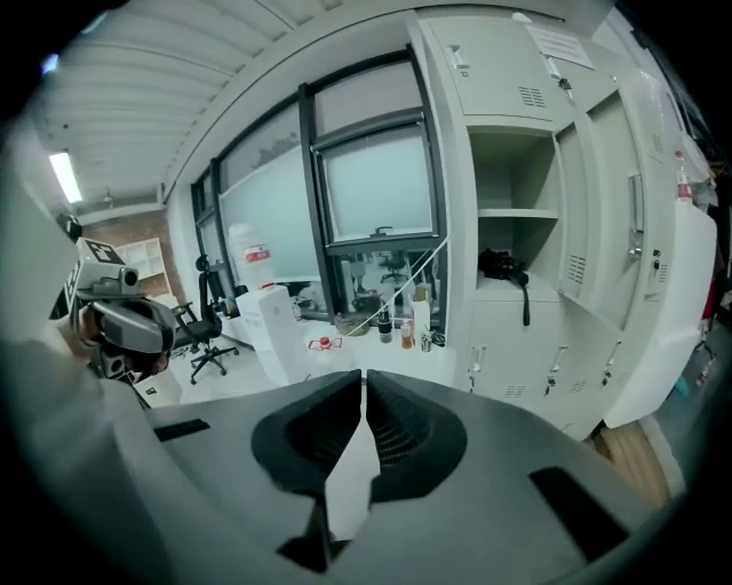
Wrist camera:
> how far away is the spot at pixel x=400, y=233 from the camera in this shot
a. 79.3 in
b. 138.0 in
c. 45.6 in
c.
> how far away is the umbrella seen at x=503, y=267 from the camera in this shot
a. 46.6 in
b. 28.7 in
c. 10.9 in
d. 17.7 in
d.
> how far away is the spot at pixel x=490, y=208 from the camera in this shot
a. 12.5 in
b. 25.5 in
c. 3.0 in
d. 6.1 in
b.
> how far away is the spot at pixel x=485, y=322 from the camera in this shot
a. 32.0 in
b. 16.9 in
b.
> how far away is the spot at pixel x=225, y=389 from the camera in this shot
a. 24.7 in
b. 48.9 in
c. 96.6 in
b.
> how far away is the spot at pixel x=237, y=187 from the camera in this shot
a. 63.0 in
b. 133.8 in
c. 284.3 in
a.
